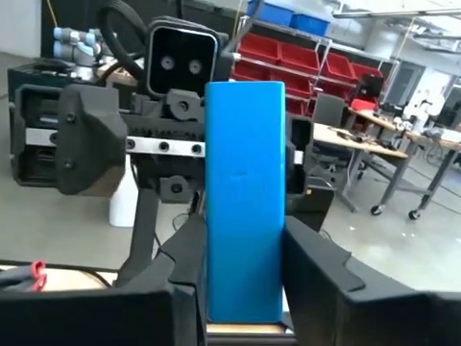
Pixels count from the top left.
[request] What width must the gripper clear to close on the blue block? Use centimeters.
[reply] around 2.4 centimeters
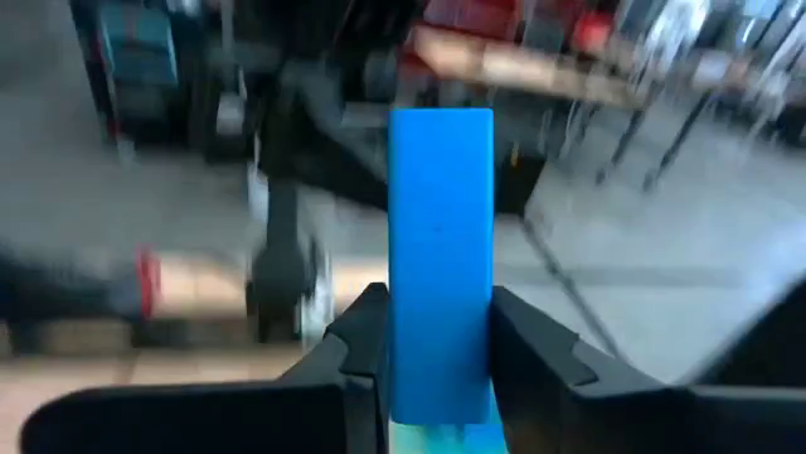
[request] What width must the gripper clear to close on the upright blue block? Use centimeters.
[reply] around 2.3 centimeters
